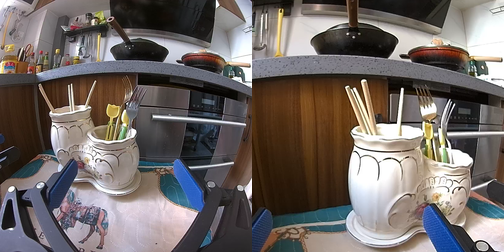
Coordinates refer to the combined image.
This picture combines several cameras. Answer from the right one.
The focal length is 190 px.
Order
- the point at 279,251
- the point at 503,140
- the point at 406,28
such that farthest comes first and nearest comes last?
1. the point at 406,28
2. the point at 503,140
3. the point at 279,251

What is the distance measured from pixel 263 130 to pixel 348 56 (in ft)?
0.83

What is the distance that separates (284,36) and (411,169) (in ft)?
3.22

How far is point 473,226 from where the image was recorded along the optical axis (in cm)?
25.2

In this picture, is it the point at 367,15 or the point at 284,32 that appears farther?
the point at 367,15

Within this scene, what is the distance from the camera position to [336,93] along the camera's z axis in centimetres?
42.7

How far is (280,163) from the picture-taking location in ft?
1.28

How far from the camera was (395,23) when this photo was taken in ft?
3.57

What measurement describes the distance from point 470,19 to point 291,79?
153.3 cm

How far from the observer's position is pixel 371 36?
625 mm

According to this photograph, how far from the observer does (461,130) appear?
0.61 meters

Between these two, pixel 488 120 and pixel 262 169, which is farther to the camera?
pixel 488 120

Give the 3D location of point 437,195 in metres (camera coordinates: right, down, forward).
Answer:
(0.075, 0.082, 0.212)

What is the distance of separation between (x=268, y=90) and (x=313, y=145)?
0.17m

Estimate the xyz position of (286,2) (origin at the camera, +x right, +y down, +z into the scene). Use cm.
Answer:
(-44.2, -68.8, 76.2)

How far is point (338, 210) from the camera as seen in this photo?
0.950 feet

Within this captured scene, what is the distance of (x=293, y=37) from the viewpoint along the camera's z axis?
2.807 ft

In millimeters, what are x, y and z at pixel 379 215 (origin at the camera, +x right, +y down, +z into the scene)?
(3, 98, 192)

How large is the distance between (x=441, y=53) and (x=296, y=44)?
0.72 m

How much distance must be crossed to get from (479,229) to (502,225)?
5.5cm

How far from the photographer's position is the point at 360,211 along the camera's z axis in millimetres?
206

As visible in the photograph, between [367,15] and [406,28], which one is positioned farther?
[406,28]

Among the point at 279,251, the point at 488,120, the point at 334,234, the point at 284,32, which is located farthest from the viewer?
the point at 284,32
